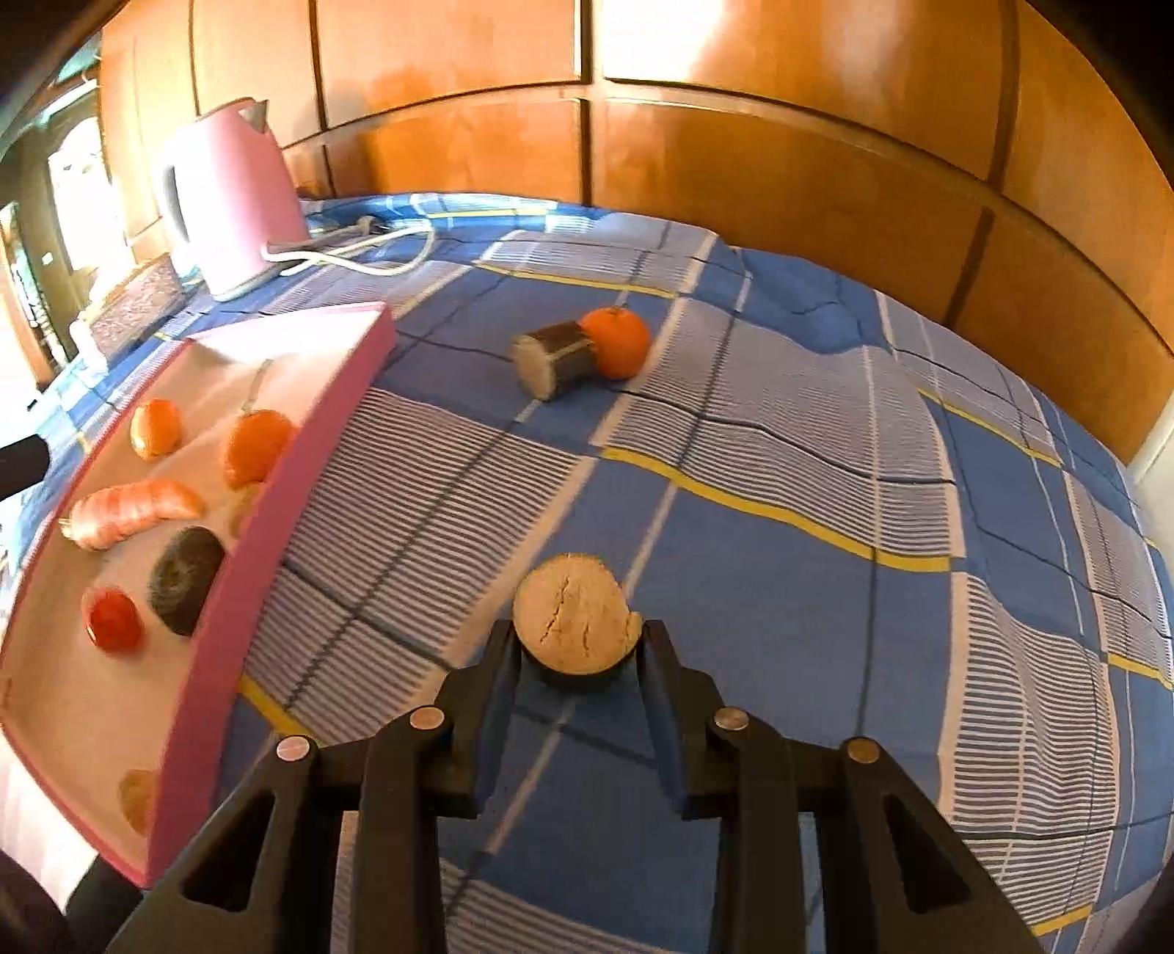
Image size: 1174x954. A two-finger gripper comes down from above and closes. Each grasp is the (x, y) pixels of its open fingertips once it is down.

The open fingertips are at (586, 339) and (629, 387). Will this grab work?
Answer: Yes

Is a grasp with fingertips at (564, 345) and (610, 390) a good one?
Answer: Yes

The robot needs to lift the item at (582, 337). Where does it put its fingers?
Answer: [[501, 368], [661, 365]]

